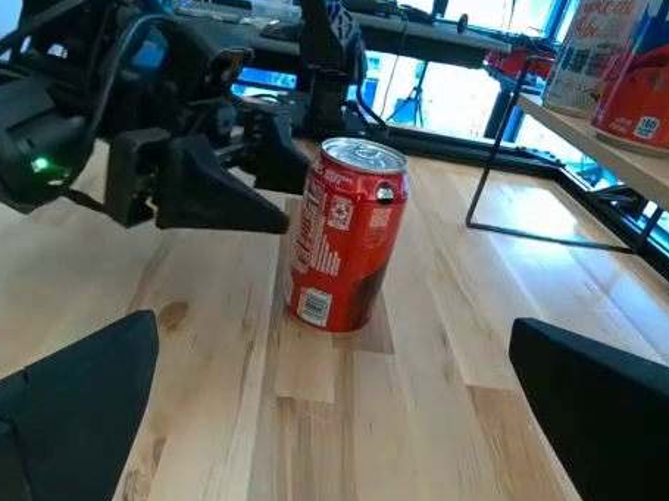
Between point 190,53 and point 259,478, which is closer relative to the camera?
point 259,478

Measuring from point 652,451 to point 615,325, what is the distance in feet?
1.32

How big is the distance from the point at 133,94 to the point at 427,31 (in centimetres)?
92.0

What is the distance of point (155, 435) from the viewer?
0.24m

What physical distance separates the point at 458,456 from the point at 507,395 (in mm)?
72

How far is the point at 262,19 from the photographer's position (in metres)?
1.18

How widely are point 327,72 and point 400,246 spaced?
32.5cm

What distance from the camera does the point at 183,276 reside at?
35.7cm

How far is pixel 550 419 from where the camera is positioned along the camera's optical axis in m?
0.10

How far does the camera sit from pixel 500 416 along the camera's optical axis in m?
0.30

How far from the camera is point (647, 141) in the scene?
32.0cm

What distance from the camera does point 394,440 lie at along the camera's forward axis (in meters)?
0.27

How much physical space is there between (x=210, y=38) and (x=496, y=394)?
0.956ft

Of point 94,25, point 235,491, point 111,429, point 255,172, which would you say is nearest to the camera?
point 111,429

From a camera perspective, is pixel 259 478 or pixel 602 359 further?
pixel 259 478

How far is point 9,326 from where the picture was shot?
0.903ft

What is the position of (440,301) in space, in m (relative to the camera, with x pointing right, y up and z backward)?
(0.087, -0.043, -0.404)

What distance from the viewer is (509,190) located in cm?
68.5

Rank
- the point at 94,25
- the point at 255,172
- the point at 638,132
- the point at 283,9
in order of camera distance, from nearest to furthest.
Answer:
the point at 94,25 < the point at 638,132 < the point at 255,172 < the point at 283,9

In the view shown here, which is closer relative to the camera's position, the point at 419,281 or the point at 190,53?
the point at 190,53

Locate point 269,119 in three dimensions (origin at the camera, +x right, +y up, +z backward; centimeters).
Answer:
(-5.1, 10.1, -36.7)

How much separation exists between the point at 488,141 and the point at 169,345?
66.0 cm

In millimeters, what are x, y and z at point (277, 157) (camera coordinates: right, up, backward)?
(-46, 72, -372)
